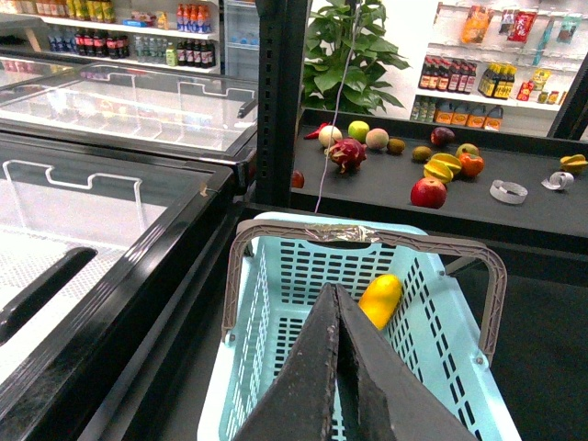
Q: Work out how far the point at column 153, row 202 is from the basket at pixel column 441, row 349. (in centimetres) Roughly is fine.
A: 66 centimeters.
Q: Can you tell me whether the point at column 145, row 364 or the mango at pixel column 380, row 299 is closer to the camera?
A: The point at column 145, row 364.
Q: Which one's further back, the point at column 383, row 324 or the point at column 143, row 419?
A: The point at column 383, row 324.
